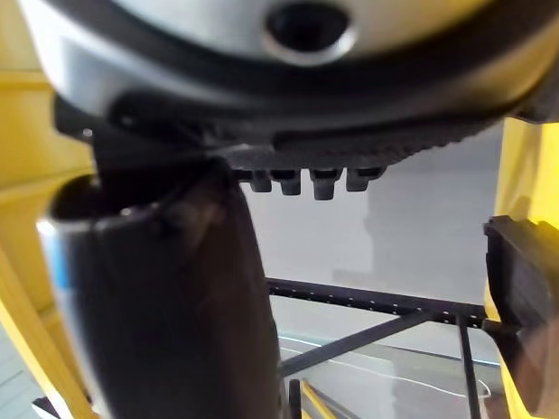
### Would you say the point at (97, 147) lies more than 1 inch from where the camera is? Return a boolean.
true

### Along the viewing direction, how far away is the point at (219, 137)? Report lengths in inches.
around 2.4 inches

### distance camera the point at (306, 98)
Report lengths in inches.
around 2.1 inches

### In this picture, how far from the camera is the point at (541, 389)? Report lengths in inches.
around 3.6 inches

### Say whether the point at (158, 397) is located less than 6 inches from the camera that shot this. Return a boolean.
true

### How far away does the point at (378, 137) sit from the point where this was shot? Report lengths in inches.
around 2.4 inches

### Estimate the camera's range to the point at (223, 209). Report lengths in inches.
around 2.5 inches

